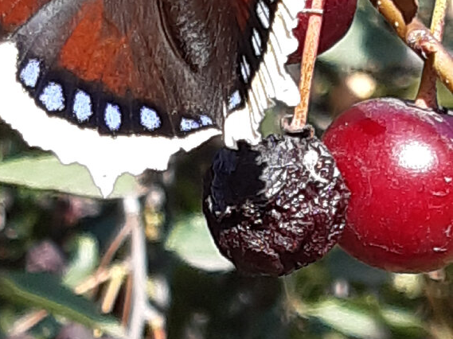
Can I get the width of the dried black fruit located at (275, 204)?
0.6 inches
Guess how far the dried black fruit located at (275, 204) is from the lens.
8.6 inches
